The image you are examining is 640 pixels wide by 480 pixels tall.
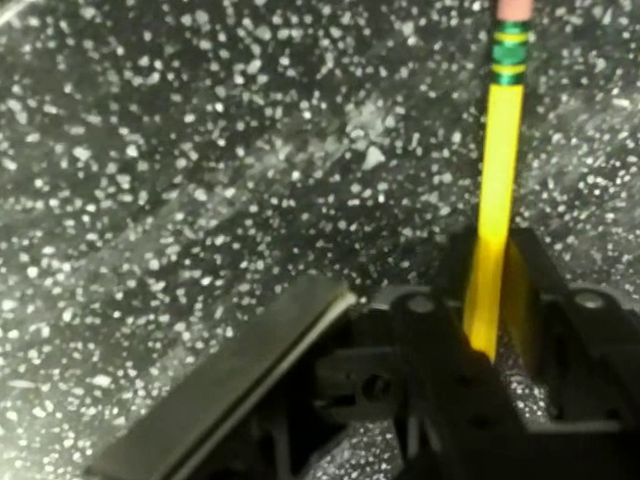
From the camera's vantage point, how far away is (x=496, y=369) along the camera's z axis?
101 mm

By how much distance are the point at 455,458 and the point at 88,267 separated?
0.088 meters

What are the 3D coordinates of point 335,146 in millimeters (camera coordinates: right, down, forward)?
(3, -20, 142)

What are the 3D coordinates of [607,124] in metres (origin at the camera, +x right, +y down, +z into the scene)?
(0.070, -0.028, 0.160)

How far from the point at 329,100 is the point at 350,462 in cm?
6.9

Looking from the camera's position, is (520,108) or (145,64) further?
(520,108)

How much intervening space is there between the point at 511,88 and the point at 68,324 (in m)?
0.106

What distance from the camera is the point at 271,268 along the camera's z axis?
0.155 meters

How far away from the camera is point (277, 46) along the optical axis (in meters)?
0.127

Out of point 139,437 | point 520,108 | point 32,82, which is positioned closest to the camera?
point 139,437

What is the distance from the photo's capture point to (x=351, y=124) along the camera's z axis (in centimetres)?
14.0

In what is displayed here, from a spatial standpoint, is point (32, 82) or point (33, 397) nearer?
point (32, 82)

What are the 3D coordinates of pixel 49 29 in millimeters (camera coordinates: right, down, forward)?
(-45, -35, 115)

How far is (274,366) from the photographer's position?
0.361 ft

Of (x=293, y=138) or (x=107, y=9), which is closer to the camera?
(x=107, y=9)

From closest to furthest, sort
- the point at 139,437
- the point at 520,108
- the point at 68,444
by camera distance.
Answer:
1. the point at 139,437
2. the point at 520,108
3. the point at 68,444

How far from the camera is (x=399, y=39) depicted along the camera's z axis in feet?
0.435

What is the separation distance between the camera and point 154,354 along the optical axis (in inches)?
6.26

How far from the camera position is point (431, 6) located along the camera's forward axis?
13.1 centimetres

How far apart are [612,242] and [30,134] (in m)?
0.146

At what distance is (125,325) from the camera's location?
15.3cm

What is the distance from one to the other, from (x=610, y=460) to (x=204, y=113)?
0.091m
